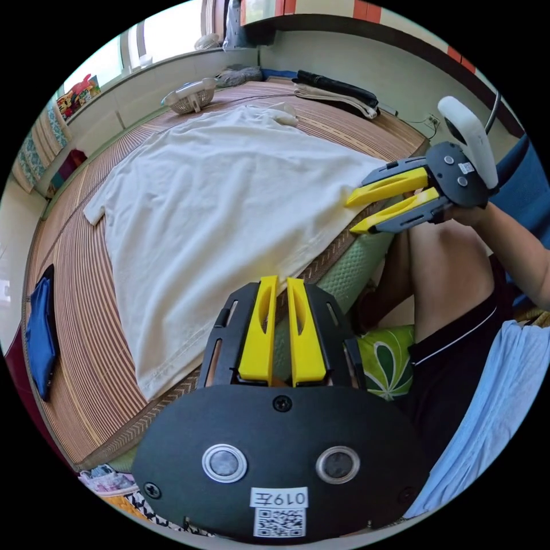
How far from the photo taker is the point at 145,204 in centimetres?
23.7

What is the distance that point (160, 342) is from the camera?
0.18 metres

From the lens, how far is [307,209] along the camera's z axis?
0.26 metres

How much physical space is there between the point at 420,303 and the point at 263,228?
439 millimetres

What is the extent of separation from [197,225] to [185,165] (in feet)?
0.66

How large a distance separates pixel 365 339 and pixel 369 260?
208 millimetres

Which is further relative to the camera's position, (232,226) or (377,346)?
(377,346)

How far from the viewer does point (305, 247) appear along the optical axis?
9.60 inches

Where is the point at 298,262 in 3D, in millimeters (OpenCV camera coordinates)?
(30, -25, 236)

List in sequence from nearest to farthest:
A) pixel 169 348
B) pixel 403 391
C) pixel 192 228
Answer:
pixel 169 348
pixel 192 228
pixel 403 391

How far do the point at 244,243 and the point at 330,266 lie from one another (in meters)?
0.14

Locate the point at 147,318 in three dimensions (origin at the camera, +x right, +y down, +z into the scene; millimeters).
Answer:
(-188, 56, 182)

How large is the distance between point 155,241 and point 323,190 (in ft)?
1.04

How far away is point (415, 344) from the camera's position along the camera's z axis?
29.9cm

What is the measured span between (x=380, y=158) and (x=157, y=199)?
1.973 feet

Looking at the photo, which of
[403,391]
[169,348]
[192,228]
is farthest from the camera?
[403,391]

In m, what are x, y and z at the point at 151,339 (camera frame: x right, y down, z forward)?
(-0.178, 0.084, 0.175)

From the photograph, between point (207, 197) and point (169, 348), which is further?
point (207, 197)

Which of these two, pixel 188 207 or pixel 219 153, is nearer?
pixel 188 207

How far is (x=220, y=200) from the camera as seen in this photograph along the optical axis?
0.26 m

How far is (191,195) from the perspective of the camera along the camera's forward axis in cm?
25.4

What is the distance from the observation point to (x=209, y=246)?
227 mm

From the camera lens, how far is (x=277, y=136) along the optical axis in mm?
330
